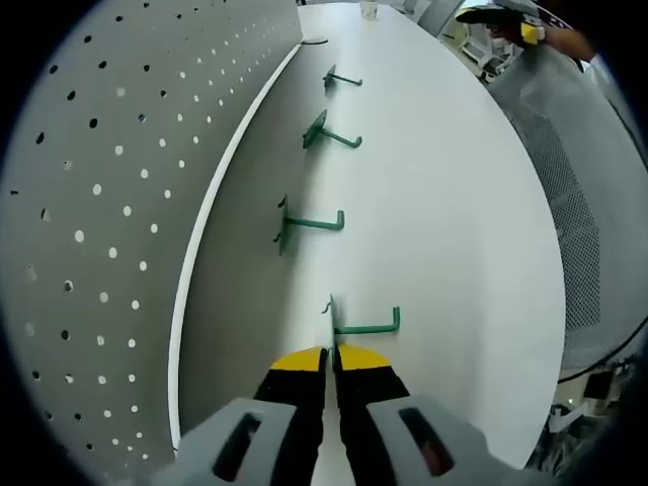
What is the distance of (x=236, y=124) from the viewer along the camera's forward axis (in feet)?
0.600

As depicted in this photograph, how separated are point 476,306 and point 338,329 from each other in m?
0.099

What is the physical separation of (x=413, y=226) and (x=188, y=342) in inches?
7.50

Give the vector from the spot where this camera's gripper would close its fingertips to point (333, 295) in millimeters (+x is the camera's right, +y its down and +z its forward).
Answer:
(7, -20, 9)

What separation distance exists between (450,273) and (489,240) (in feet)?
0.165

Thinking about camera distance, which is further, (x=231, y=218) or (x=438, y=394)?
(x=231, y=218)

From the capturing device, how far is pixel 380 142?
17.3cm

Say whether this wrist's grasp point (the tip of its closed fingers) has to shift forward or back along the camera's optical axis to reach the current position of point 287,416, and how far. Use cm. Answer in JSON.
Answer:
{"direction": "back", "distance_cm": 7.6}

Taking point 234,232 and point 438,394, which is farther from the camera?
point 234,232

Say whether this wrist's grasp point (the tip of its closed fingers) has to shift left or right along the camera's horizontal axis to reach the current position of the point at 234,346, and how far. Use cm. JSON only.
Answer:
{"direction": "left", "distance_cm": 6.1}

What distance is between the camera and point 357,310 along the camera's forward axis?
0.422 feet

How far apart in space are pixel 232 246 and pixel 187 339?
0.083 metres

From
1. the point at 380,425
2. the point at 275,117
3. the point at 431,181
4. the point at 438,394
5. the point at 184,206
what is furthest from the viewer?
the point at 275,117

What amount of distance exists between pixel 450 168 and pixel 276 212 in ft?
0.503

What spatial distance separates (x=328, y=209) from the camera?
0.504 ft

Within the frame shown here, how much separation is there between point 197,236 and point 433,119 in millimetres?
259

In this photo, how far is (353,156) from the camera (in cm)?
16.9

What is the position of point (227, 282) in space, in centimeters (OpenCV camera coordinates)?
(-7.2, 2.6, 14.1)

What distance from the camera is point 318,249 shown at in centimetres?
14.4

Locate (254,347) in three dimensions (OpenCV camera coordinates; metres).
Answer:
(-0.048, 0.066, 0.125)

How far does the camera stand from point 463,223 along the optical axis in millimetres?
141

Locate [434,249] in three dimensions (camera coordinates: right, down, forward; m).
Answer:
(0.076, 0.002, 0.137)

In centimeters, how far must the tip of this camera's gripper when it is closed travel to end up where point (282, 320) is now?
2.7

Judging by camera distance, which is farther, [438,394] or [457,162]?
[457,162]

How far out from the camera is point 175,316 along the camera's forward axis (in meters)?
0.128

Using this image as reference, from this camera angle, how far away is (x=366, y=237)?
144 millimetres

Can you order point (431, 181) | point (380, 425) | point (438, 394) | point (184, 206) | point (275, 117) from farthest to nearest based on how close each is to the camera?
1. point (275, 117)
2. point (431, 181)
3. point (184, 206)
4. point (438, 394)
5. point (380, 425)
